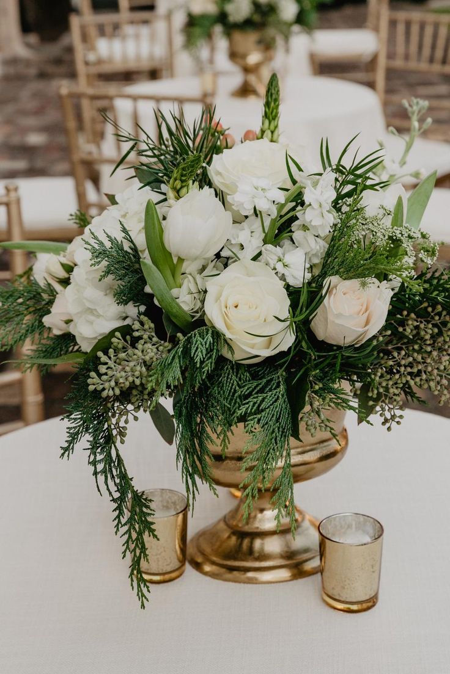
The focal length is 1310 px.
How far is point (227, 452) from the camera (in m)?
1.75
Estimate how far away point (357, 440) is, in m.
2.07
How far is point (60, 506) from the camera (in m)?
1.94
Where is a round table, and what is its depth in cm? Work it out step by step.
Pixel: (243, 114)
Opposite edges: (117, 116), (383, 114)
Size in pixels = sqrt((383 - 117)**2 + (116 - 114)**2) = 266 px
Physical size ~ 74.0 cm
Distance from the camera = focal length * physical size / size in pixels = 1310 * 74.0 / 266 = 364.4 cm
